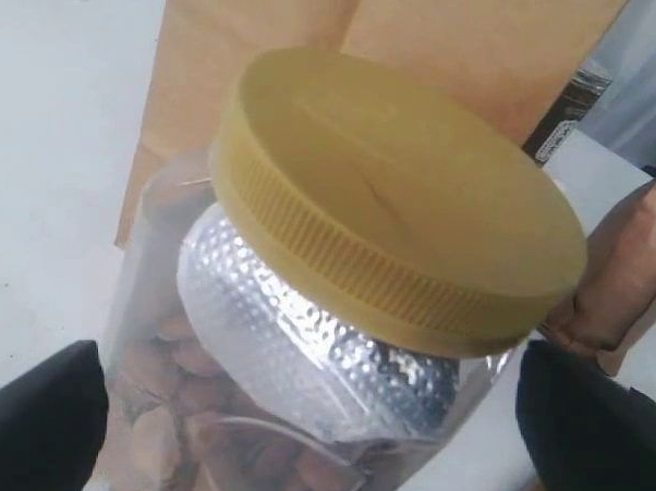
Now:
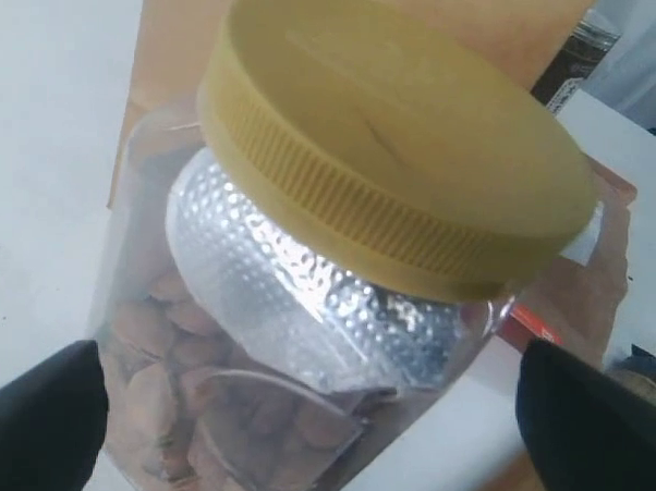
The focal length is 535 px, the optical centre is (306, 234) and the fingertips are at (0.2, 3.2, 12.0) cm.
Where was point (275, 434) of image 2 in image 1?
[277, 478]
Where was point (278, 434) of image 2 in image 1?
[280, 478]
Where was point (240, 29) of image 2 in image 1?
[251, 95]
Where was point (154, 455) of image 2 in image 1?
out of view
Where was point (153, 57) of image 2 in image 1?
[166, 104]
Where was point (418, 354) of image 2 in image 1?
[419, 407]
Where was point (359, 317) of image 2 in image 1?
[362, 369]
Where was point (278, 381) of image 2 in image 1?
[282, 430]
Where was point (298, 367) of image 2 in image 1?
[302, 416]
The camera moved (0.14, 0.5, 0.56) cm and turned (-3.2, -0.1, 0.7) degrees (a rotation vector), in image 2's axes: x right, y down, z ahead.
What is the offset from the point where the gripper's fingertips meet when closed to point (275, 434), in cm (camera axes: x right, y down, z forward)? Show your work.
Same point in image 1: (277, 478)
Lens distortion: small
Without the rotation = (277, 478) rotated by (3.2, 0.1, -0.7) degrees = (281, 443)
Disparity in y = 443 - 434 = 9 px, too small to triangulate
Estimated depth ~ 14.6 cm
Right of the camera = (x - centre x) * depth / focal length = (275 - 306) * 14.6 / 535 = -0.8 cm
Down from the camera = (y - centre y) * depth / focal length = (434 - 234) * 14.6 / 535 = 5.5 cm
From the fingertips = (right, down, depth) - fingertips = (-0.8, 5.5, 14.6) - (0.2, 3.2, 12.0) = (-1.0, 2.3, 2.6) cm
If I closed now, would that point be between the fingertips? no
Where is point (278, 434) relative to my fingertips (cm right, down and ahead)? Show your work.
Same point in image 1: (280, 478)
Lens distortion: small
Without the rotation = (280, 478) rotated by (3.2, 0.1, -0.7) degrees = (284, 443)
Disparity in y = 443 - 434 = 9 px, too small to triangulate
Estimated depth ~ 14.6 cm
Right of the camera = (x - centre x) * depth / focal length = (278 - 306) * 14.6 / 535 = -0.8 cm
Down from the camera = (y - centre y) * depth / focal length = (434 - 234) * 14.6 / 535 = 5.5 cm
From the fingertips = (right, down, depth) - fingertips = (-0.8, 5.5, 14.6) - (0.2, 3.2, 12.0) = (-1.0, 2.3, 2.6) cm
If I closed now, would that point be between the fingertips? no
